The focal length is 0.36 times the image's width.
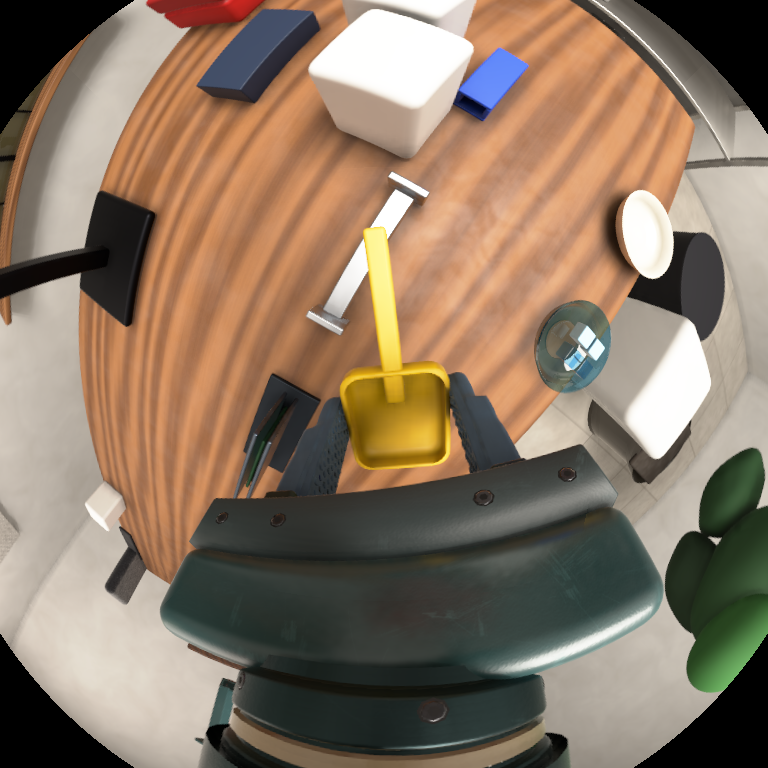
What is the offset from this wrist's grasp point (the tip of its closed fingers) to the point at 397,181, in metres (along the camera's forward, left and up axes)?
(0.040, -0.004, 0.183)

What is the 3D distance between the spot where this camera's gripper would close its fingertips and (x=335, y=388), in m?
0.185

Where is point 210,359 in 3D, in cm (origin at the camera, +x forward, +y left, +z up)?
(31.6, 23.0, 3.3)

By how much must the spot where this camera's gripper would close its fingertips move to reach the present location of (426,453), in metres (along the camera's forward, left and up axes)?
(0.009, -0.018, -0.032)

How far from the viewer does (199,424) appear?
0.365 metres

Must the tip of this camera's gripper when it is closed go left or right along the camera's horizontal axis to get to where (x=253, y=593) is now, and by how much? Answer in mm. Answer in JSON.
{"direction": "left", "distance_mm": 34}

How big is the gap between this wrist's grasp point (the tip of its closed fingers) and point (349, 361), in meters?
0.168

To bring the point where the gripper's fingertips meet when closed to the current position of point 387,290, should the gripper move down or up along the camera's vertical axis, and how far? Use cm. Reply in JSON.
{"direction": "up", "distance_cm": 5.0}

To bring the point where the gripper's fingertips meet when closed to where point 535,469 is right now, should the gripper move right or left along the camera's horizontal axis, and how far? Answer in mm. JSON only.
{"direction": "right", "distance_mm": 28}

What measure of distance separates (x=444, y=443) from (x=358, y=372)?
6.3 centimetres

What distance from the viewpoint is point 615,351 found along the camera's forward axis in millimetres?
618

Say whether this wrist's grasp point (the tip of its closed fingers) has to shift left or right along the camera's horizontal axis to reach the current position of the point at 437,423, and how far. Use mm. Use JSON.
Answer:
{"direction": "right", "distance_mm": 23}

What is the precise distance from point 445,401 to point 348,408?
1.95 inches

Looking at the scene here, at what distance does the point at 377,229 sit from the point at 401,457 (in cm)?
12.4

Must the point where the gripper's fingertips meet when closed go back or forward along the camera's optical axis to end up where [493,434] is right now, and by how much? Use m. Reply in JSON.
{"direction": "back", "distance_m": 0.062}

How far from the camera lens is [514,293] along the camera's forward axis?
0.266 m

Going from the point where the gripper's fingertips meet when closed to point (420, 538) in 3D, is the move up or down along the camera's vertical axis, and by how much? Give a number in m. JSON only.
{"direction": "down", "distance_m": 0.022}

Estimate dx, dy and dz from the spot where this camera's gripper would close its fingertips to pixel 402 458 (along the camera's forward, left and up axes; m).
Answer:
(0.008, -0.004, -0.035)

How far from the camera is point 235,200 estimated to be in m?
0.230

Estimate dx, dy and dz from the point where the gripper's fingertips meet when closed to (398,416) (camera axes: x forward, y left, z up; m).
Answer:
(0.001, -0.001, -0.009)
